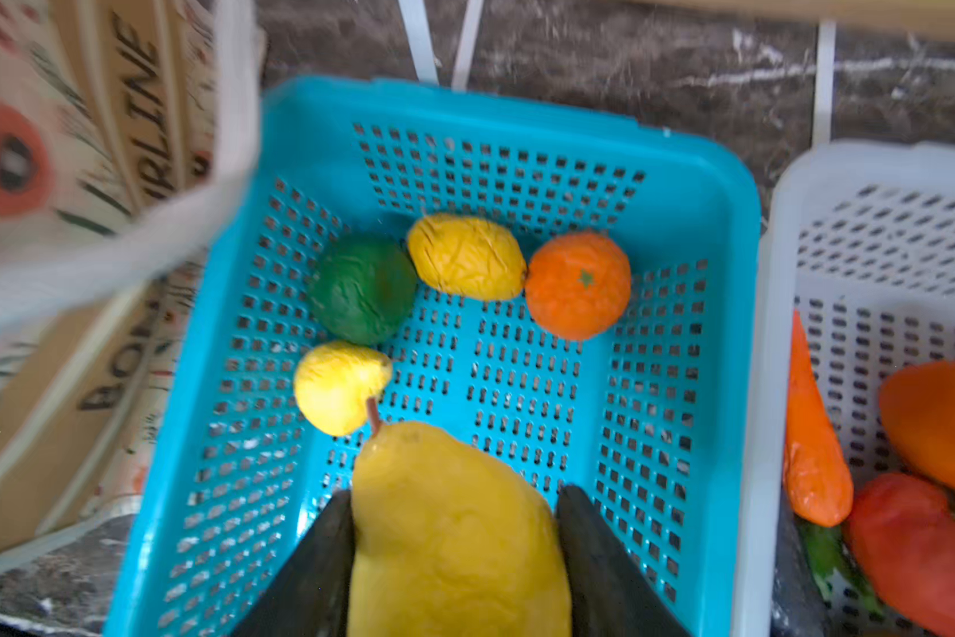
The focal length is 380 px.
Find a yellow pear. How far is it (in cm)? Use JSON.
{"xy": [458, 561], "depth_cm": 7.3}
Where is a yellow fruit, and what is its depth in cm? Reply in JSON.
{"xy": [466, 253], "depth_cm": 23.6}
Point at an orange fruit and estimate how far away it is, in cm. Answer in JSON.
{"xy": [581, 274], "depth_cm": 23.0}
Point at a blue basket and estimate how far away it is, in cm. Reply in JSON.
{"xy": [615, 413], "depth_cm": 24.6}
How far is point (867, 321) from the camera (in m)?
0.268
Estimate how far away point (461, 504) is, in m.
0.080
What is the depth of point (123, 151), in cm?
18.6
